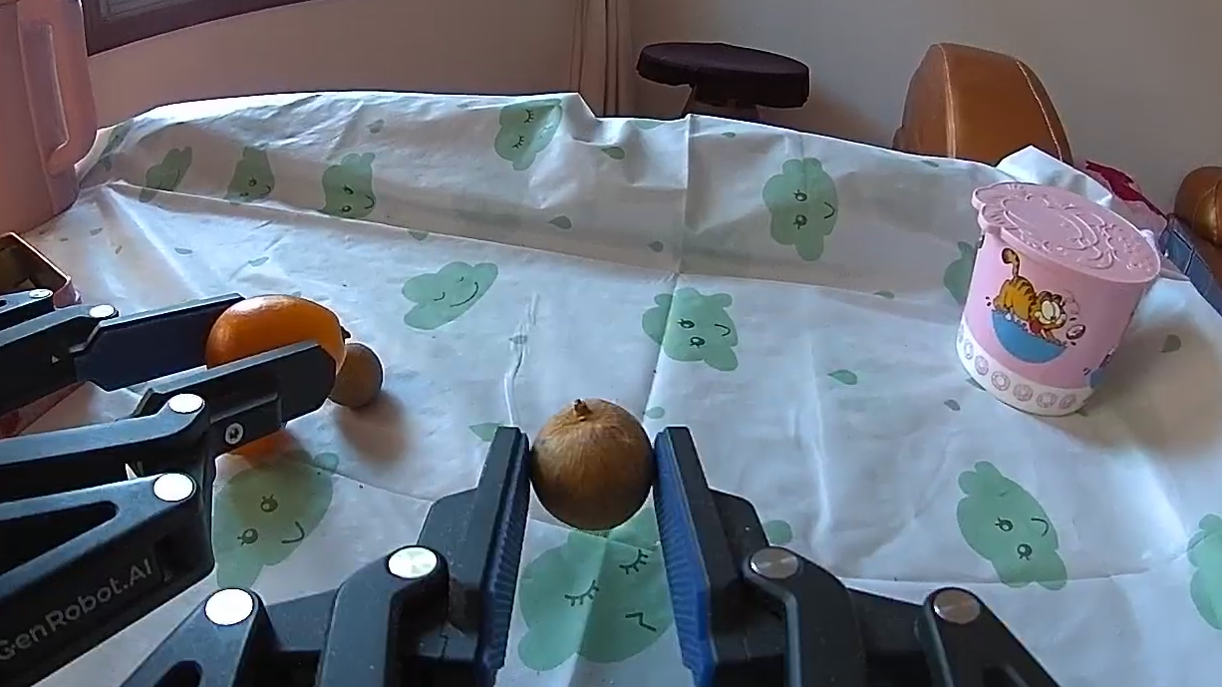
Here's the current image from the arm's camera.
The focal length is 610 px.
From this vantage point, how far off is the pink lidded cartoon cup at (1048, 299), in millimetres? 205
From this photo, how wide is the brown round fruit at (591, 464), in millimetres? 25
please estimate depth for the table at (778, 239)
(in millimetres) 327
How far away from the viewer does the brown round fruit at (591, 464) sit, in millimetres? 110
